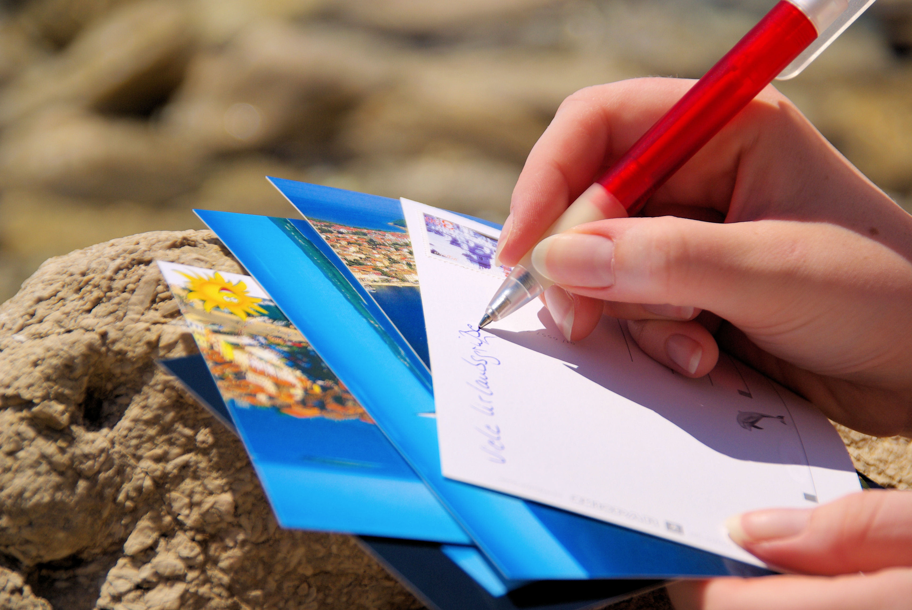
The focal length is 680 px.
the postcard located at [410, 407] span - 15.4cm
the postcard located at [410, 407] depth value - 17.2cm
